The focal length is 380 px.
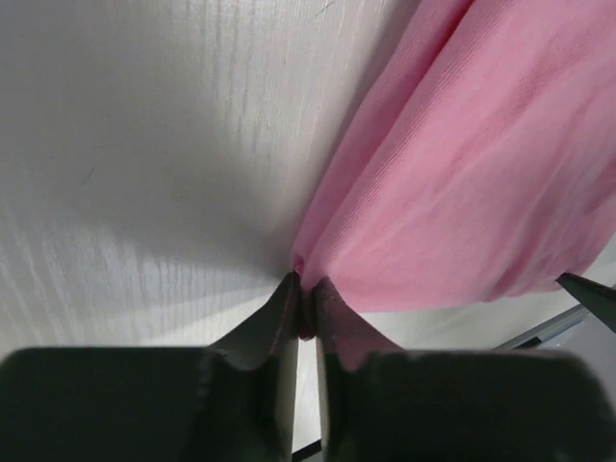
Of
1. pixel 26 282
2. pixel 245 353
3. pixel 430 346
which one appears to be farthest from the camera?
pixel 430 346

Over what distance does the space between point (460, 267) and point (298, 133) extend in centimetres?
12.6

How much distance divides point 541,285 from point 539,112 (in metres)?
0.148

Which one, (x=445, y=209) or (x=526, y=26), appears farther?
(x=445, y=209)

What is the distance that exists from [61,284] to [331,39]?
93 millimetres

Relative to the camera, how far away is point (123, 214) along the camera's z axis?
9.4cm

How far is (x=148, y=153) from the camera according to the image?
0.284 ft

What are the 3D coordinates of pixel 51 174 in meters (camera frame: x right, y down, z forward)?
(-0.055, -0.013, 0.079)

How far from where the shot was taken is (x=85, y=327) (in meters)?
0.113

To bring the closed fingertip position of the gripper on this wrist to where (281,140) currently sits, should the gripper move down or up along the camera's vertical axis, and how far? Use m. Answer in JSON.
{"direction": "up", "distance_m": 0.043}

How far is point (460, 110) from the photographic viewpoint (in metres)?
0.120

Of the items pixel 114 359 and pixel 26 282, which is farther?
pixel 26 282

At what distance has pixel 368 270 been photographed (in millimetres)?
157

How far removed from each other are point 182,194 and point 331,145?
45mm

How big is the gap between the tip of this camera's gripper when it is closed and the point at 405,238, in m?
0.044

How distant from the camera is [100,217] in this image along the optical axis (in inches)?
3.60

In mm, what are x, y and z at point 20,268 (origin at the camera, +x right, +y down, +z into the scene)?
(-70, 7, 90)

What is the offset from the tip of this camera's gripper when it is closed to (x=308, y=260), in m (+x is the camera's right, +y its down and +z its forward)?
(0.001, -0.009, -0.017)

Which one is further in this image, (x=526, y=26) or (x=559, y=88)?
(x=559, y=88)

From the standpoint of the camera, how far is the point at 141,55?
0.073m

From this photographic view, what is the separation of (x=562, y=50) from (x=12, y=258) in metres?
0.174

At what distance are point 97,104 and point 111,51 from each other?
0.011 meters

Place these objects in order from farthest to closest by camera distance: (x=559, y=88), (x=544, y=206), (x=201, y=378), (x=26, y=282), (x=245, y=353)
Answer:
(x=544, y=206), (x=559, y=88), (x=26, y=282), (x=245, y=353), (x=201, y=378)

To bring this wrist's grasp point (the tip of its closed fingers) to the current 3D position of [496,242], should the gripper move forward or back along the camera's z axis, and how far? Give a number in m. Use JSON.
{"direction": "forward", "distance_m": 0.043}

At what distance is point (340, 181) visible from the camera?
0.120m

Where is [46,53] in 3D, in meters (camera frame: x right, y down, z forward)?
(-0.046, -0.032, 0.066)

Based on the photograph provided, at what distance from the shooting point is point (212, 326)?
0.144 m
